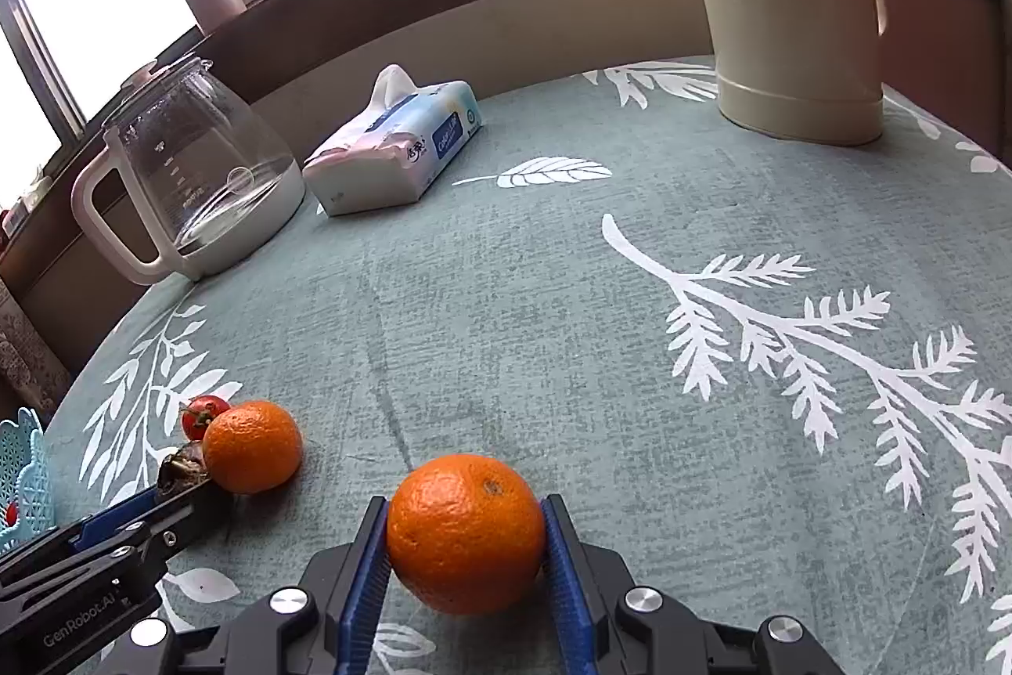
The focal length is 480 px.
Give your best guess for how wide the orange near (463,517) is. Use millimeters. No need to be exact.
35 millimeters.
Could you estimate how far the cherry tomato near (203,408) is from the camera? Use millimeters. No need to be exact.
204 millimeters.
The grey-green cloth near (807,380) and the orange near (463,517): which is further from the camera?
The grey-green cloth.
